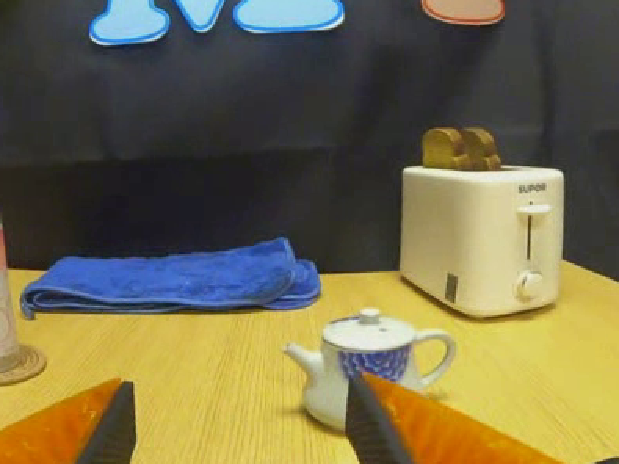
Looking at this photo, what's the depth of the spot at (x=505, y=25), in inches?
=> Around 27.1 inches.
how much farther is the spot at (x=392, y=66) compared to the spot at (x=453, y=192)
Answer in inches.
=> Close to 6.2 inches.
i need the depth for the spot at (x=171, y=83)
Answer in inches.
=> 24.5 inches, roughly.
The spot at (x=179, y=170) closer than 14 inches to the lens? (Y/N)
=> N
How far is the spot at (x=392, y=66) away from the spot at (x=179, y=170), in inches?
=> Estimated: 13.4 inches.
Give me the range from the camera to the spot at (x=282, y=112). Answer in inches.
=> Looks like 25.7 inches.
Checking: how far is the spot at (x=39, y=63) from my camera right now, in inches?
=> About 23.0 inches from the camera.
